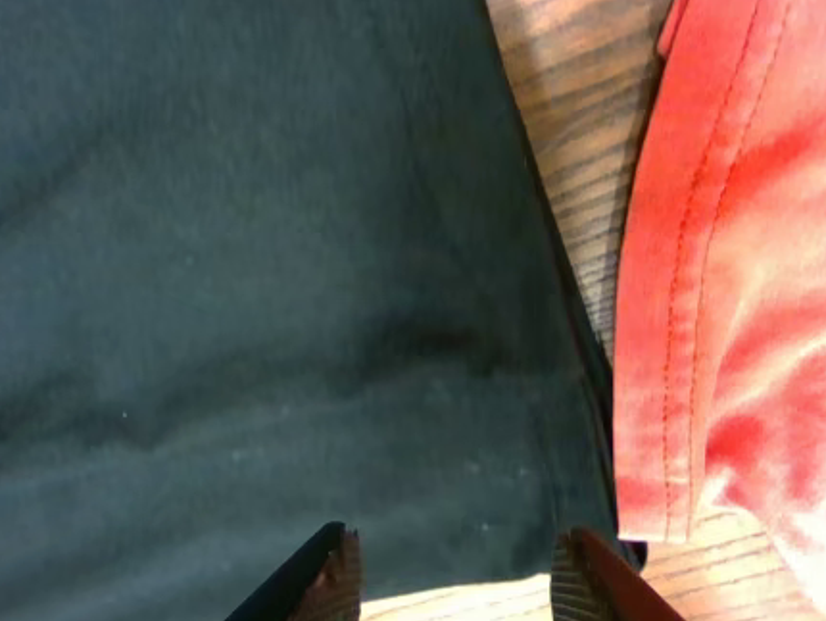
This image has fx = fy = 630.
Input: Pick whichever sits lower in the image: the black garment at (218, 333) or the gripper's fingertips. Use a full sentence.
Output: In the image, the gripper's fingertips appear lower than the black garment at (218, 333).
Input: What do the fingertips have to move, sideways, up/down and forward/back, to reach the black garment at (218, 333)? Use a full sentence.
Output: The fingertips will meet the black garment at (218, 333) after a gripper-frame move of 64 mm left, 0 mm up and 81 mm forward.
